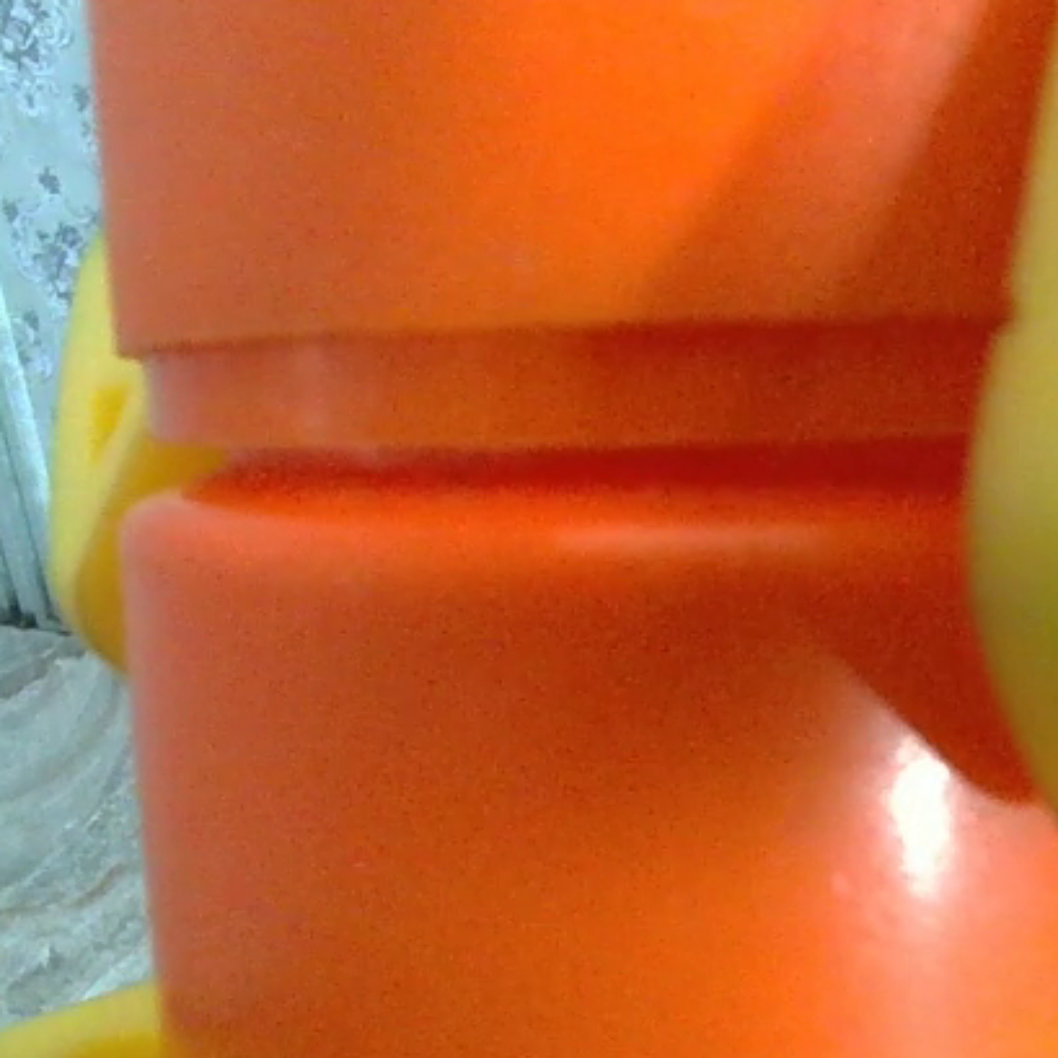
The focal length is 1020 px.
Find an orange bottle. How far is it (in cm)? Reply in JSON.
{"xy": [606, 870], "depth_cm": 4.6}
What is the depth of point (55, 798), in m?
0.54
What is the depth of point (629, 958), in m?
0.05
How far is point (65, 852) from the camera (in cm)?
50.9
